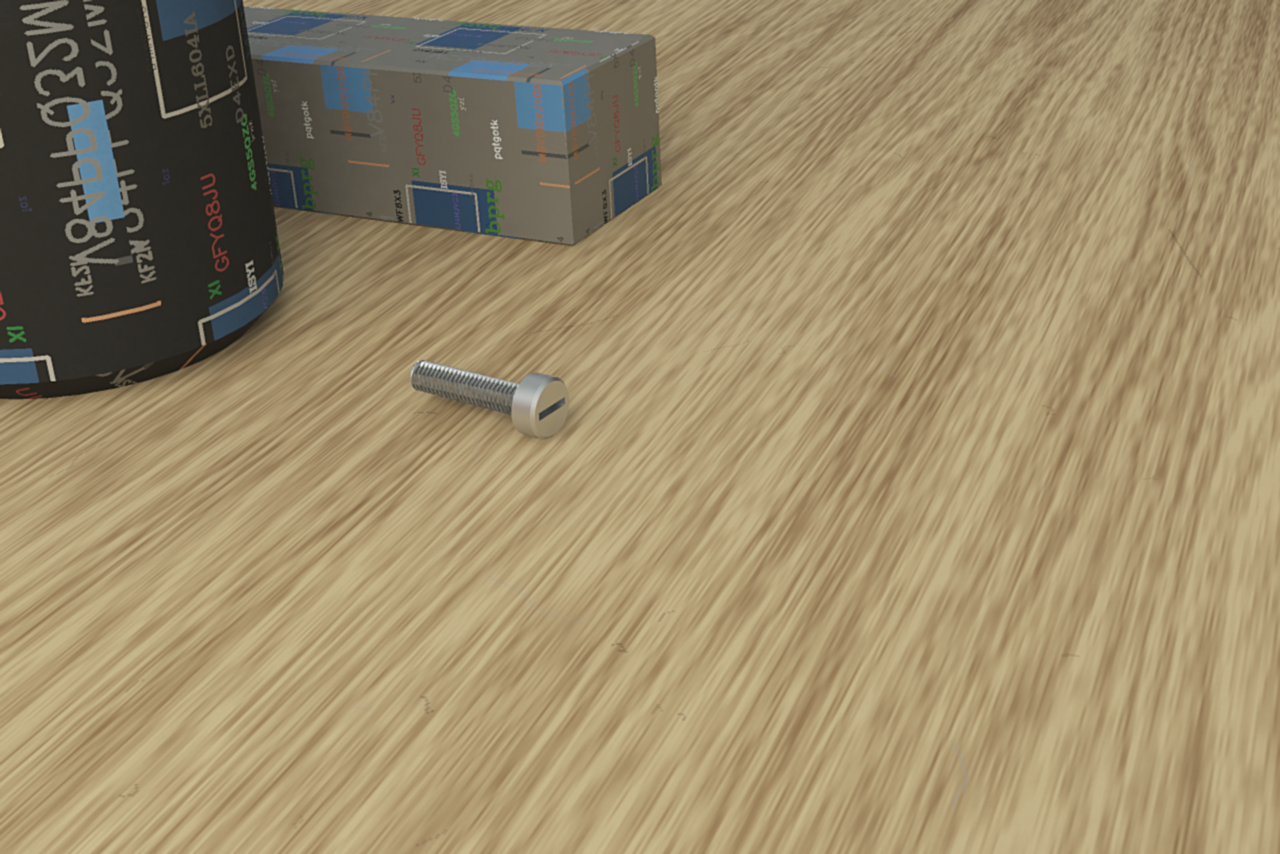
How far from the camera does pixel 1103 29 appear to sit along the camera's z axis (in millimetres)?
555

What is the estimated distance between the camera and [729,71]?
0.530 meters

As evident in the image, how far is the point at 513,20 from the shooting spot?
608mm

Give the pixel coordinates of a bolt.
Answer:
[523, 401]

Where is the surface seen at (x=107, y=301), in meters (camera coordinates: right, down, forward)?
(-0.100, -0.024, 0.320)

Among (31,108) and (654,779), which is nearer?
(654,779)

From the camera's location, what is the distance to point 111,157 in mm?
311

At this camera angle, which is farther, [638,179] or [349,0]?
[349,0]

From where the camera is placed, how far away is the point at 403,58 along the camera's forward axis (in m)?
0.402

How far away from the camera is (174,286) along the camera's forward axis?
0.327 m

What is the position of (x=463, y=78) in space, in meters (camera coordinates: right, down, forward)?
(-0.040, -0.079, 0.387)

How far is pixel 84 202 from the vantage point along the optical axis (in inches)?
12.25

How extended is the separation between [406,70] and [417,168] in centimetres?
2.3

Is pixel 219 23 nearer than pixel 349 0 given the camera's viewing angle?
Yes

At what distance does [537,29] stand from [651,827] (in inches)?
10.33

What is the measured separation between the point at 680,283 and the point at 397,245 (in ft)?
0.241

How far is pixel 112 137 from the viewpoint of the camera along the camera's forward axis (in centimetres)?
30.9

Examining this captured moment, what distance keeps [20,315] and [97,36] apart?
0.054 m
